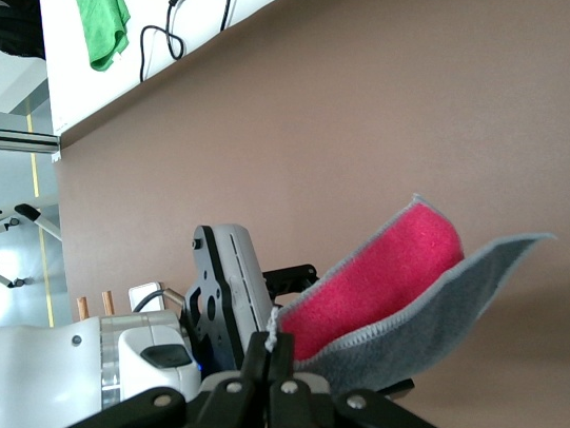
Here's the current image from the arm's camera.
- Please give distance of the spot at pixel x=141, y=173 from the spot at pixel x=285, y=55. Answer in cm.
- ~43.9 cm
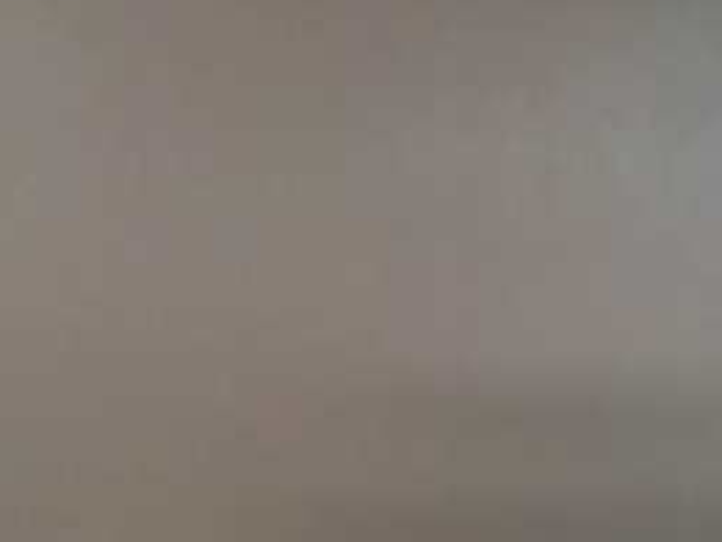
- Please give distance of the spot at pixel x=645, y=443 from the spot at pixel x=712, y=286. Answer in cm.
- ~9.5 cm
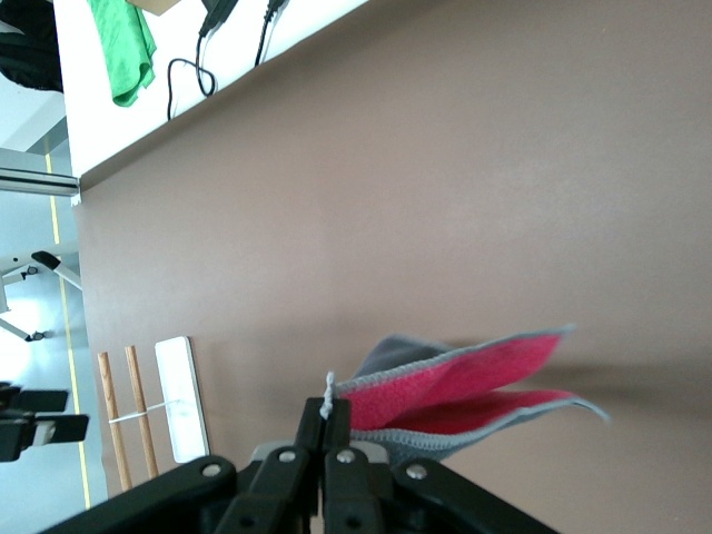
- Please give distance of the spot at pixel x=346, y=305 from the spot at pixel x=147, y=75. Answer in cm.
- ~68.8 cm
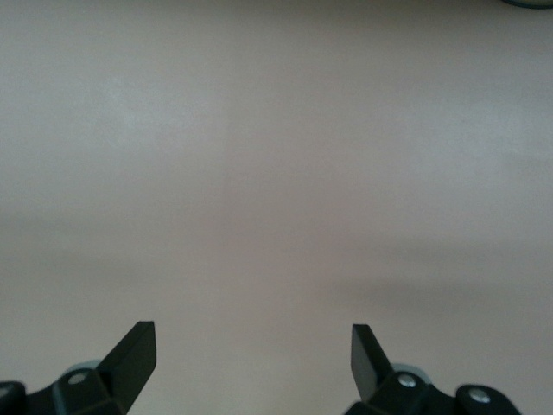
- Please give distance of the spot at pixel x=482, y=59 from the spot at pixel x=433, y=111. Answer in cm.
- ~11.2 cm
